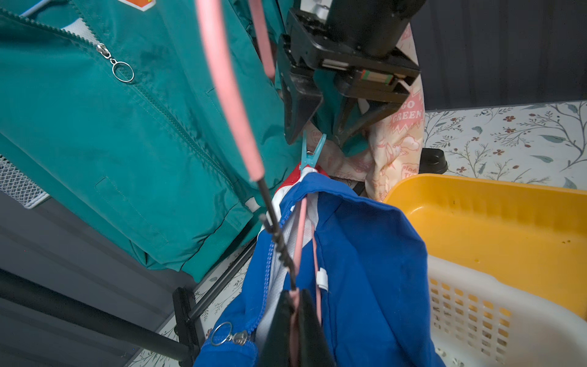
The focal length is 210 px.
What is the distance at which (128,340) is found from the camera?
1.005 ft

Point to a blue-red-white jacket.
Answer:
(365, 254)

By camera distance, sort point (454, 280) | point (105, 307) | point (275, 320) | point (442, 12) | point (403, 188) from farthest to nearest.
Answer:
point (105, 307) > point (442, 12) > point (403, 188) > point (454, 280) > point (275, 320)

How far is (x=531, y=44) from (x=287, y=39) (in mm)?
529

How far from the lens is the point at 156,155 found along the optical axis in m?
0.27

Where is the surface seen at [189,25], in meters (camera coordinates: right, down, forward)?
(-0.115, -0.163, 0.226)

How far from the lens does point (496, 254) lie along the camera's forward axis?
0.27 metres

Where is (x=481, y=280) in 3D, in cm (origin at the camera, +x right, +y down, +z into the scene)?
(16.3, 7.9, 17.7)

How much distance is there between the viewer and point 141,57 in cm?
24.8

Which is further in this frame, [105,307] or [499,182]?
[105,307]

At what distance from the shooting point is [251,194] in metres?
0.36

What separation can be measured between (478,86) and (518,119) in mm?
149

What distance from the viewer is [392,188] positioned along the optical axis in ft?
1.11

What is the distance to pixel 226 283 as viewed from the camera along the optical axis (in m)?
0.49

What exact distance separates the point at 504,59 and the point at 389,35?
1.662 ft

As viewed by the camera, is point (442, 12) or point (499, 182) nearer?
point (499, 182)

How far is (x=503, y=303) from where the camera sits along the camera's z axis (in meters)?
0.17

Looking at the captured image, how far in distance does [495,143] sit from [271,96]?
1.379ft
